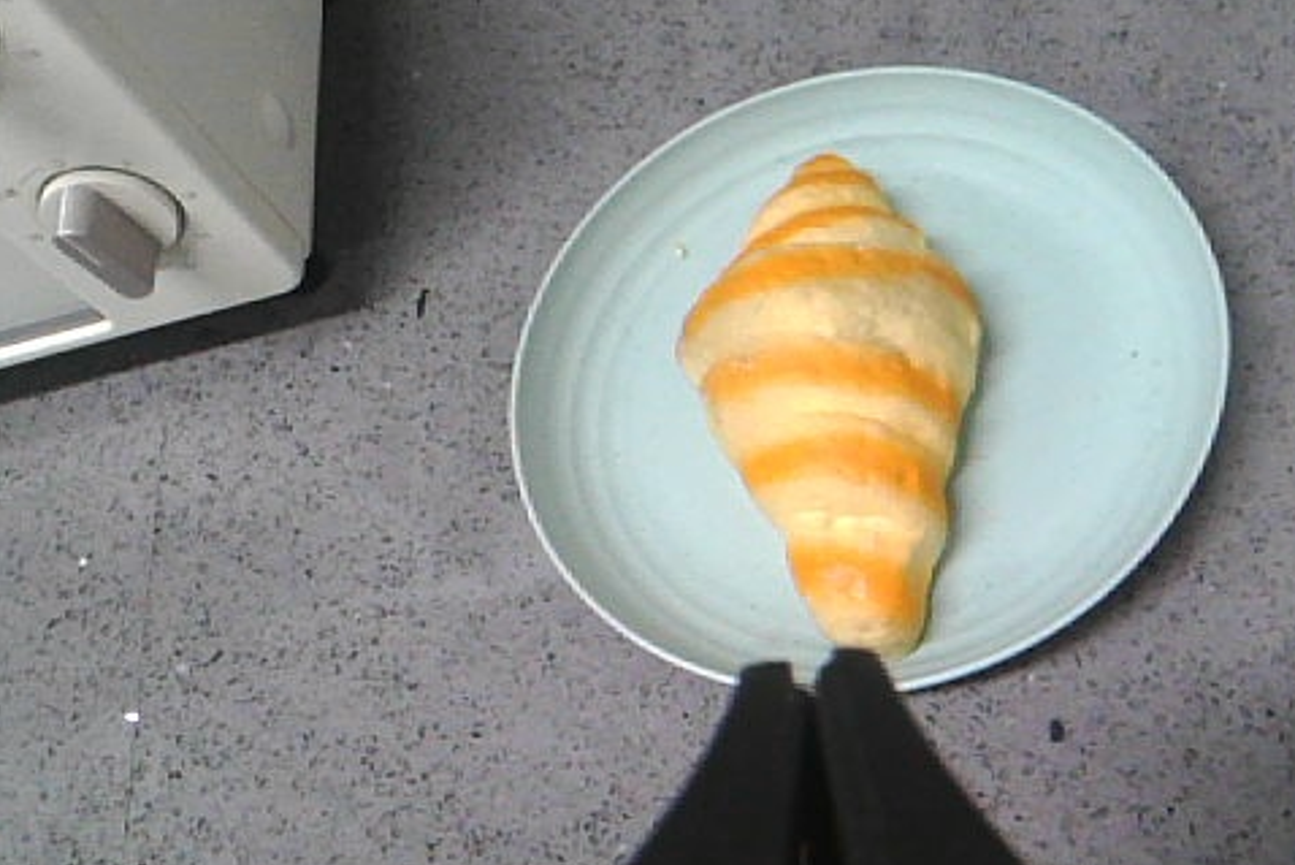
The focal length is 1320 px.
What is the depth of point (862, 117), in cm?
41.8
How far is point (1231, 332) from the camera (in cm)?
37.0
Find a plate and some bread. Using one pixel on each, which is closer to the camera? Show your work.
Plate: at (1082, 253), depth ≈ 38.9 cm
Bread: at (830, 348), depth ≈ 34.0 cm
Compare the depths: 34.0 < 38.9
Closer: bread
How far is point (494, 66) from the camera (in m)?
0.494
